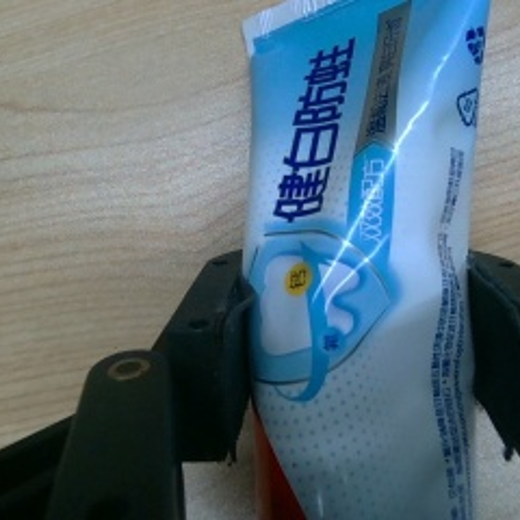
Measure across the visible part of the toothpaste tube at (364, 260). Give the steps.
Actual size ≈ 3.7 cm
Opposite edges: (243, 260), (466, 260)
Size in the image = 466 - 243 = 223 px
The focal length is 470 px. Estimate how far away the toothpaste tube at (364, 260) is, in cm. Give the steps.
Distance from the camera = focal length · actual size / size in the image = 470 · 3.7 / 223 = 7.8 cm
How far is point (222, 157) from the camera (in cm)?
11.2
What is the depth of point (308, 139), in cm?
8.9
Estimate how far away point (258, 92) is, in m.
0.102
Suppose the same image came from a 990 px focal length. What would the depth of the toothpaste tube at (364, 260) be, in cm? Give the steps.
Distance from the camera = focal length · actual size / size in the image = 990 · 3.7 / 223 = 16.4 cm
